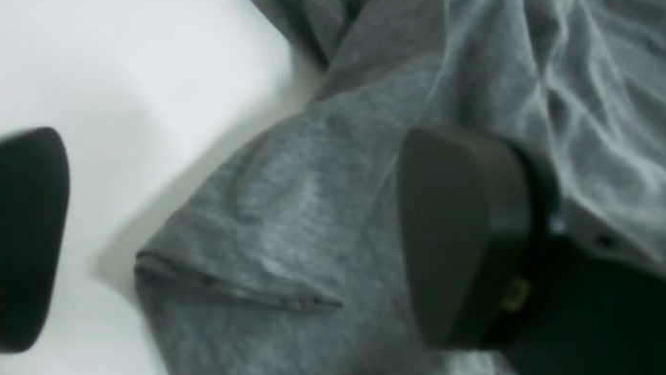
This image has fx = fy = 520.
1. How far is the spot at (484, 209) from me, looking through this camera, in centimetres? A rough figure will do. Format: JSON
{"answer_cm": 8}
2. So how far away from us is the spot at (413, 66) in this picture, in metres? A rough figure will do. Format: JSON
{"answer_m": 0.21}
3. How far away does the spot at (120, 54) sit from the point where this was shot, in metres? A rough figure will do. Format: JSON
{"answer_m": 0.20}
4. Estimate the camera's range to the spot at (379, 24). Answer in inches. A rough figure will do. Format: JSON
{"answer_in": 9}
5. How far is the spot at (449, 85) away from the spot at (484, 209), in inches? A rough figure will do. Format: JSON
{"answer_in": 7}
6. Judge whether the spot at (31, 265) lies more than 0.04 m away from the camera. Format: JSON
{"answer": true}
